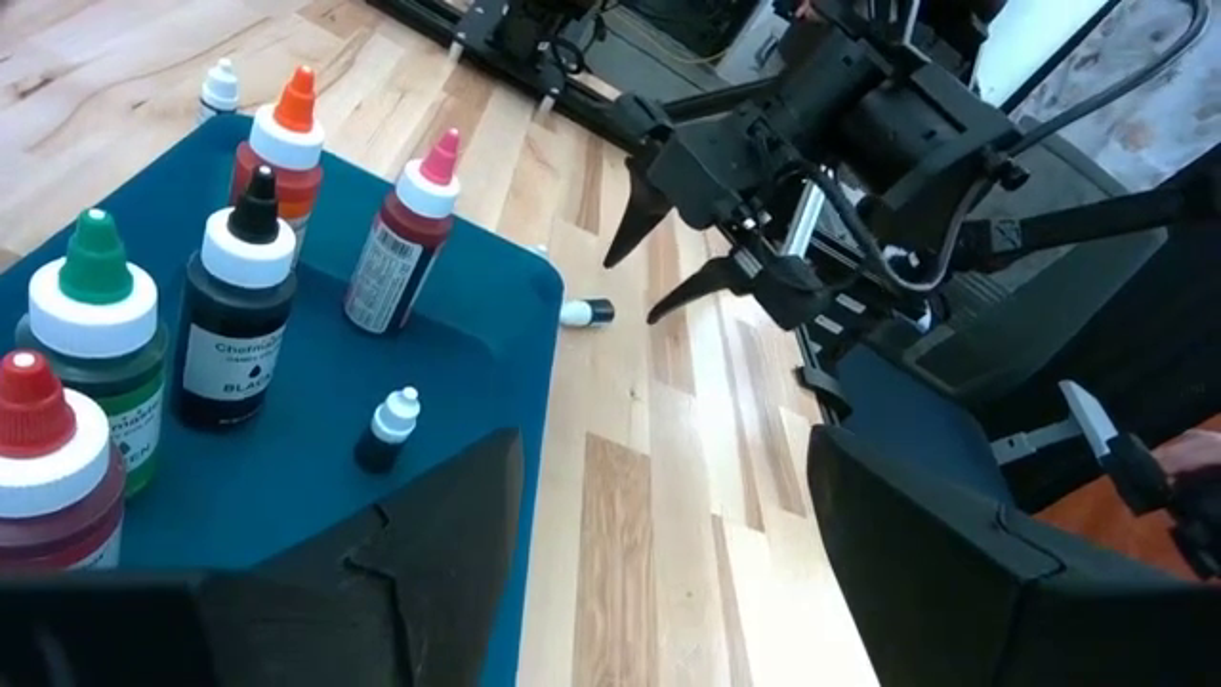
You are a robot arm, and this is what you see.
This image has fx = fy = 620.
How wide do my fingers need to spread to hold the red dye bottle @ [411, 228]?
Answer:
Around 32 millimetres.
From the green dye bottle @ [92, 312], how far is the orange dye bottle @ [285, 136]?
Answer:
Around 121 millimetres.
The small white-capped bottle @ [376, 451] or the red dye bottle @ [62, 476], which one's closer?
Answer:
The red dye bottle.
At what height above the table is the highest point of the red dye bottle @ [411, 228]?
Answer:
Around 109 millimetres.
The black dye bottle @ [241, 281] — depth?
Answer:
Around 208 millimetres.
